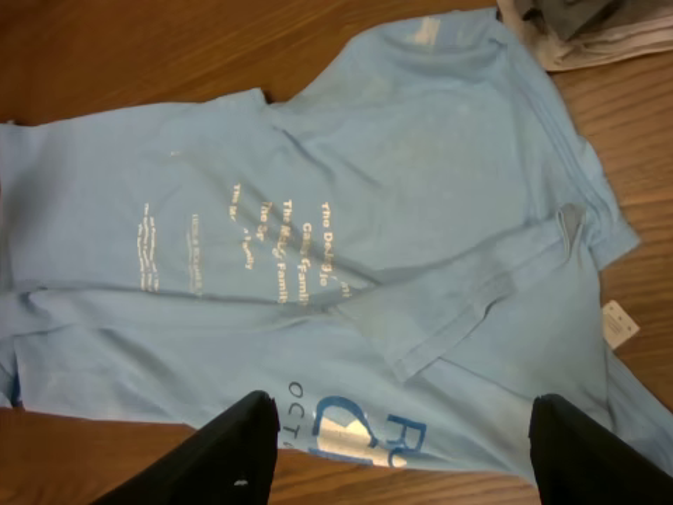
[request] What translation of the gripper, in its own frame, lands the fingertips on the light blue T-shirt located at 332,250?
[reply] Move the gripper 2.4 in left, 3.6 in down and 11.1 in forward.
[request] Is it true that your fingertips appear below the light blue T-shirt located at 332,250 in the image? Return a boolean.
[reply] True.
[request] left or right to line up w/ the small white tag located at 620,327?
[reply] Right, as far as I can tell.
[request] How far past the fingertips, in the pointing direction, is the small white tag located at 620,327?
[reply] Around 7.6 in to go.
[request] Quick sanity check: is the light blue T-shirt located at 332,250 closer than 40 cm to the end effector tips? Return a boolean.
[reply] True
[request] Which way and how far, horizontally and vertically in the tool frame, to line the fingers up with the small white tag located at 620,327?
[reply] In gripper coordinates, pointing the fingers straight at the small white tag located at 620,327 calls for a shift of 5.9 in right and 4.3 in down.
